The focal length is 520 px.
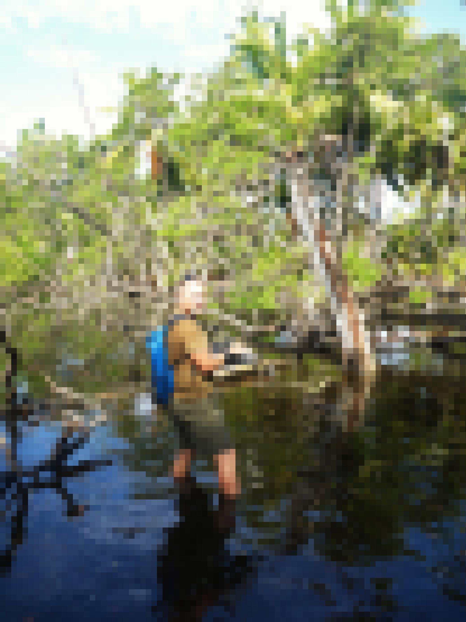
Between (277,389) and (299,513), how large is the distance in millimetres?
5289

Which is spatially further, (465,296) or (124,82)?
(124,82)

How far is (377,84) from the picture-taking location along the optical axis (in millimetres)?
16609

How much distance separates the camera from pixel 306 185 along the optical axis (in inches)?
518

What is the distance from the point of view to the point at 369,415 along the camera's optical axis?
778 centimetres

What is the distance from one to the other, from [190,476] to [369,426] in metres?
2.85

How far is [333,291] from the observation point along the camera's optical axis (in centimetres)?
1254

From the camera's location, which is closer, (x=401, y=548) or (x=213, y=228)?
(x=401, y=548)

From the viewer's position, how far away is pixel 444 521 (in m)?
4.49

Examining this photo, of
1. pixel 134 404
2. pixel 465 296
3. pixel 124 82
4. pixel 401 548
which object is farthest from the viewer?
pixel 124 82

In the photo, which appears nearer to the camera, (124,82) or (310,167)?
(310,167)

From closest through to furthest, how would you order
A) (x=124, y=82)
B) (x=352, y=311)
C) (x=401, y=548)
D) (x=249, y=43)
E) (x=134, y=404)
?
(x=401, y=548) → (x=134, y=404) → (x=352, y=311) → (x=249, y=43) → (x=124, y=82)

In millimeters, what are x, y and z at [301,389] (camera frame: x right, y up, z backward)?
(1308, -1480, -9906)

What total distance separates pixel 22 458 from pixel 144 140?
67.0 feet

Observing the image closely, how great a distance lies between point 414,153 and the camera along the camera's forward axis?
15781mm

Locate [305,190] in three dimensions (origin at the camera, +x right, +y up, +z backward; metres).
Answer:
(1.82, 3.03, -13.09)

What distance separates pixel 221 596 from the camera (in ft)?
11.4

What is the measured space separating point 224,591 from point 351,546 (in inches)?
46.2

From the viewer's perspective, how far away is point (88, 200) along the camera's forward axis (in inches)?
820

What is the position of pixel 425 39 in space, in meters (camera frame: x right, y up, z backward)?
(7.14, 10.06, -19.36)

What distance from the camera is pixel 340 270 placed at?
41.1ft

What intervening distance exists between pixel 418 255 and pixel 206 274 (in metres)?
7.13

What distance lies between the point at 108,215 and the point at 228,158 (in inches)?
199
